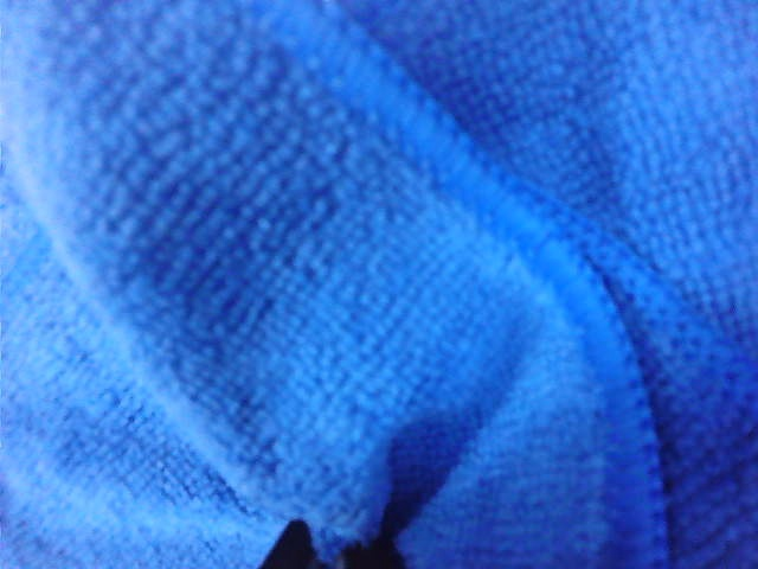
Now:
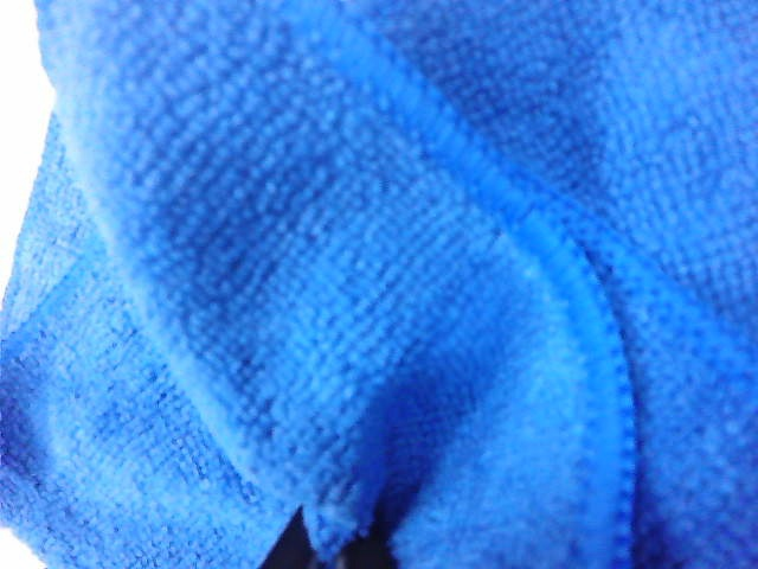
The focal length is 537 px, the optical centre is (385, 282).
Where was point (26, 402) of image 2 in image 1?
out of view
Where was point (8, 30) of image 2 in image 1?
out of view
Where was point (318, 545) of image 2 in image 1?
moved
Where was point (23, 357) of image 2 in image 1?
out of view
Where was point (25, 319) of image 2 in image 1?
out of view
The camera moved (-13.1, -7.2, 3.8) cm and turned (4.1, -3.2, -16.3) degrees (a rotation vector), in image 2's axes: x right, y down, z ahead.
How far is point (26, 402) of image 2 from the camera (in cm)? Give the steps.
In image 1: out of view, so can't triangulate
Depth by eye ≈ 13.4 cm
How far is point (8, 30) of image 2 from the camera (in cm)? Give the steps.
In image 1: out of view, so can't triangulate
Depth by eye ≈ 12.0 cm
